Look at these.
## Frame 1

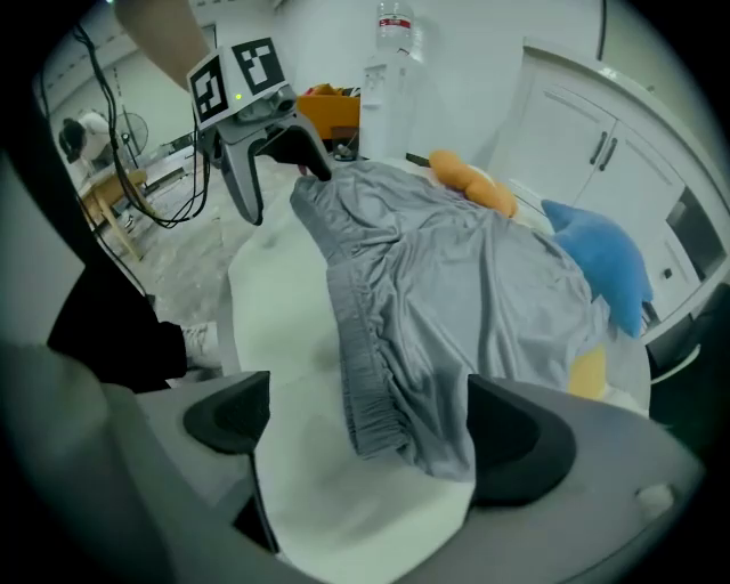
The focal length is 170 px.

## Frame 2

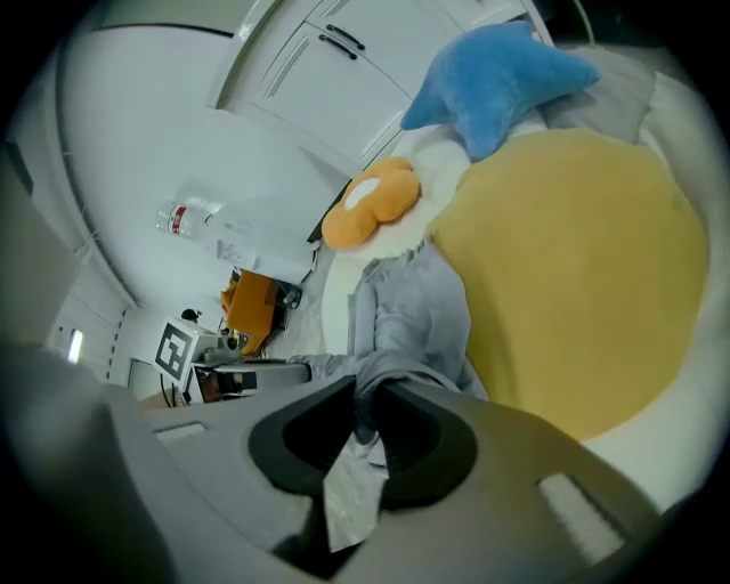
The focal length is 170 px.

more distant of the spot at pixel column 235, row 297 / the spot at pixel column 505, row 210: The spot at pixel column 235, row 297
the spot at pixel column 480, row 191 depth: 6.9 in
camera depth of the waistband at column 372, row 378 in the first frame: 4.9 in
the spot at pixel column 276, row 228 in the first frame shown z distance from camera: 8.9 in
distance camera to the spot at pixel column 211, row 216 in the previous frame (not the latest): 26.2 in
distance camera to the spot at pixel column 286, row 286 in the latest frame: 58.7 in
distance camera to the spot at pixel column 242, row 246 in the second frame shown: 41.4 in
